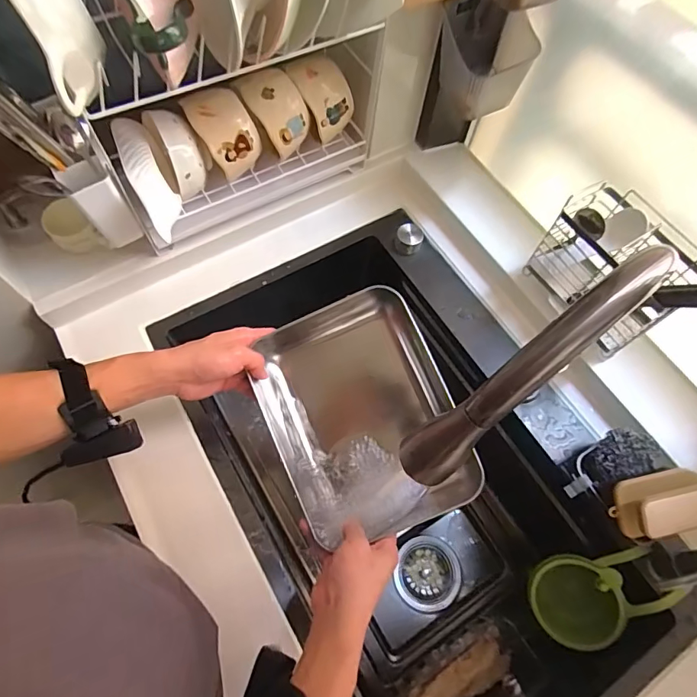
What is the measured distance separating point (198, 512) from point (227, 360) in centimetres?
23.6

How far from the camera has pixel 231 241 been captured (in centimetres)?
67.5

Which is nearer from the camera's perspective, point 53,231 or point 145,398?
point 145,398

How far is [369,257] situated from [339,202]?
0.114 m

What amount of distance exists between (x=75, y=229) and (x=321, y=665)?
564mm

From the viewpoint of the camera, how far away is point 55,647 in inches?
9.92

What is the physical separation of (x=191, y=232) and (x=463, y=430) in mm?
461

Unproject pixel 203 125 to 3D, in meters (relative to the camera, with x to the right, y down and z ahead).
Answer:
(-0.178, -0.273, 0.554)

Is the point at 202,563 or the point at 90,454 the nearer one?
the point at 90,454

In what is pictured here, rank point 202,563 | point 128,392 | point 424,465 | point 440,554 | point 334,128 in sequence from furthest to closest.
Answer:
1. point 440,554
2. point 334,128
3. point 202,563
4. point 128,392
5. point 424,465

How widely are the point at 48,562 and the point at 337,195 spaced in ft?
1.986

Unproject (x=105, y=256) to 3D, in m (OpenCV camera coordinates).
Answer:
(-0.335, -0.127, 0.622)

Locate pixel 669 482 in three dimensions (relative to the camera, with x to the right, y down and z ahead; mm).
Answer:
(347, 145, 492)

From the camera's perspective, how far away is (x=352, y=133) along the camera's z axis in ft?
2.224

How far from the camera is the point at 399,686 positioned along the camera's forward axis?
57.6cm

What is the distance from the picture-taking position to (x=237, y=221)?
25.77 inches

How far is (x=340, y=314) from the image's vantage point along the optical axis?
0.527m

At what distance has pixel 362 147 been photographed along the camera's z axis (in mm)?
683

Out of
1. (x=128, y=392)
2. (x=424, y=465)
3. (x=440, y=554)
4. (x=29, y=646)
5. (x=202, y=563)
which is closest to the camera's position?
(x=29, y=646)

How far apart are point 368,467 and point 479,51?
570 millimetres

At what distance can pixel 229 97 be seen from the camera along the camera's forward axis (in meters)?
0.579

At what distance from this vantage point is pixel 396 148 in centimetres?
74.4

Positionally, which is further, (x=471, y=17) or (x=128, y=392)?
(x=471, y=17)
